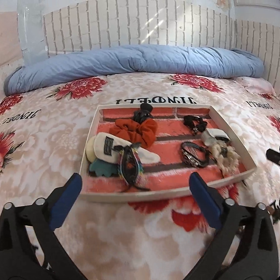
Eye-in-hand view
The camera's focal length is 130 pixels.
the floral blanket at <27, 133> depth (from camera) - 30 centimeters
the shallow white tray at <91, 132> observed depth - 26 centimeters
the white brick-pattern wall at <135, 23> range from camera - 77 centimeters
